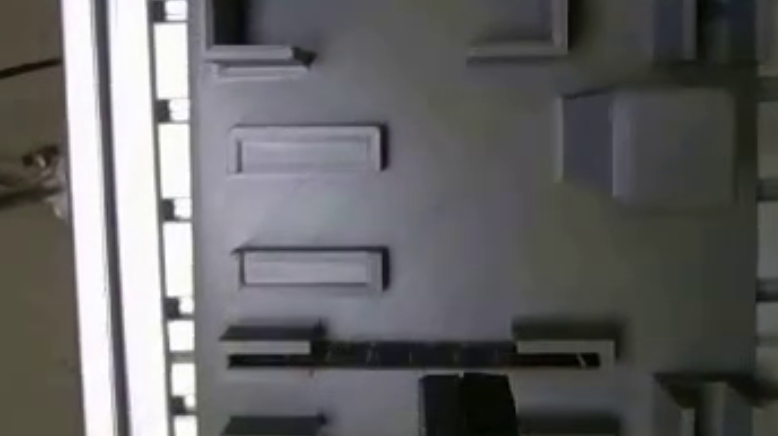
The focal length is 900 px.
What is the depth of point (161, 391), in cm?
35.9
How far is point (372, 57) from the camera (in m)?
0.341
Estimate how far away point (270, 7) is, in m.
0.343
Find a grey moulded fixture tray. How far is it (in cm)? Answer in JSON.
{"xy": [464, 168], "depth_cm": 34.2}
